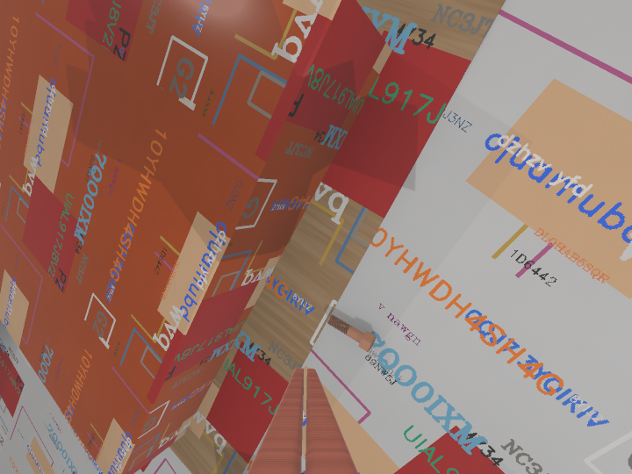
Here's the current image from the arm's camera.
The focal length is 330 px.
Counting only the direction the gripper points, the box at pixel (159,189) is ahead of the jaw tips by 5 cm.
Getting the TCP in line with the spot at pixel (349,297) takes 2 cm right and 0 cm up.
Relative to the end effector, the bolt falls on the right.
You point straight at the spot at pixel (125,197) after moving 8 cm left and 5 cm up.
